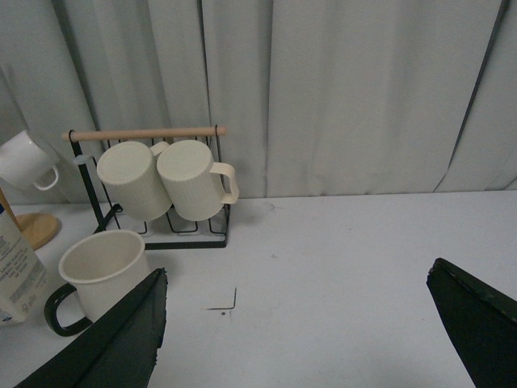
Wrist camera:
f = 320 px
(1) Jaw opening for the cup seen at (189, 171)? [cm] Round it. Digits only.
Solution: 9
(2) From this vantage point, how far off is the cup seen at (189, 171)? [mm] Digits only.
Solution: 420
